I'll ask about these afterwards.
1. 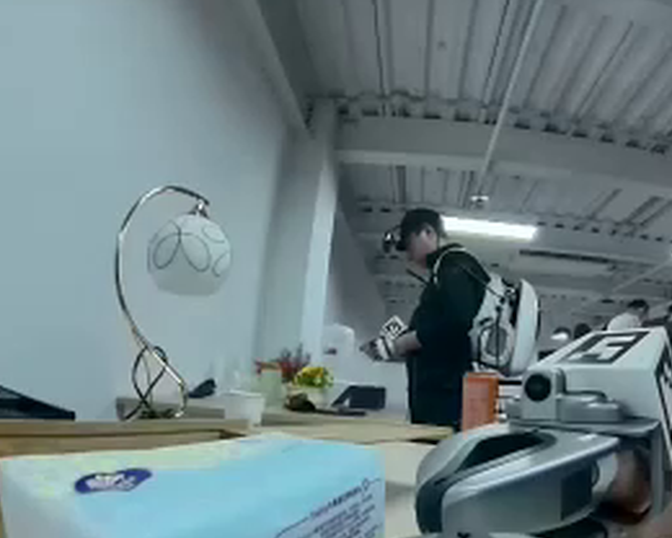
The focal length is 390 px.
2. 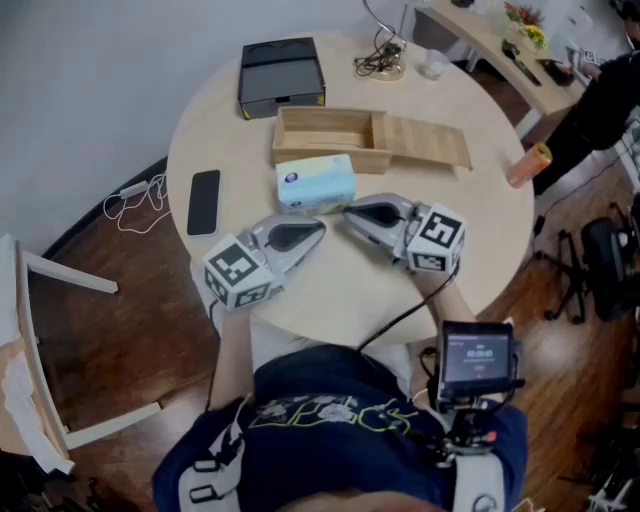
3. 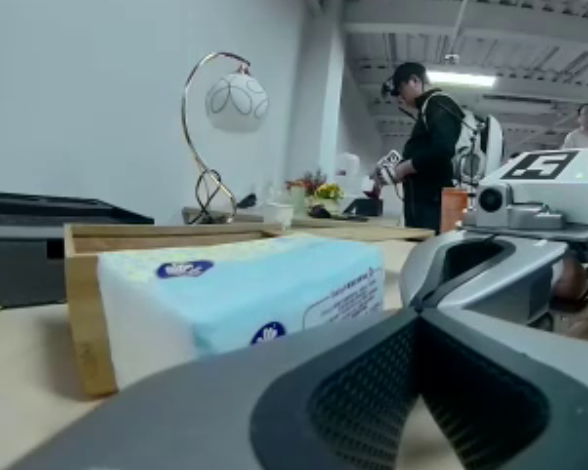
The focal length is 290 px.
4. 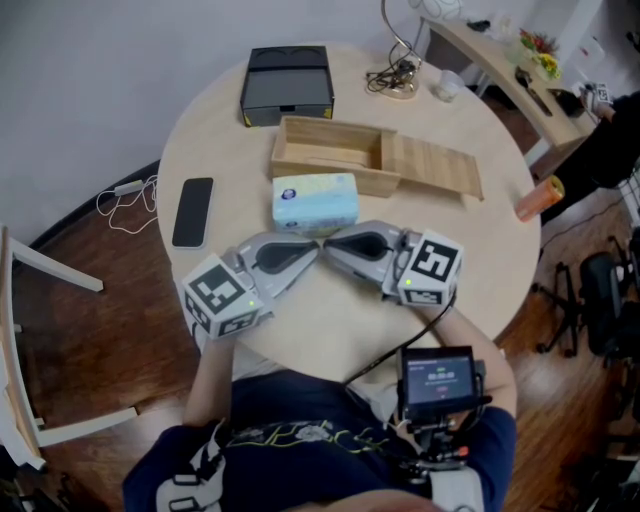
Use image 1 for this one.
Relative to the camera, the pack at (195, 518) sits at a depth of 0.08 m.
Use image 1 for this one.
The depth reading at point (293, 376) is 1.87 m.
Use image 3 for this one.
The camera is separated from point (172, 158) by 1.45 m.
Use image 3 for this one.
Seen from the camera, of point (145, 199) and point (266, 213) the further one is point (145, 199).
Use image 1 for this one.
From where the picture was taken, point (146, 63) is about 1.52 m away.
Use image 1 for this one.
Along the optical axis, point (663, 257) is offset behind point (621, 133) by 0.94 m.
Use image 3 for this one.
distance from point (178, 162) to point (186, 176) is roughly 0.08 m
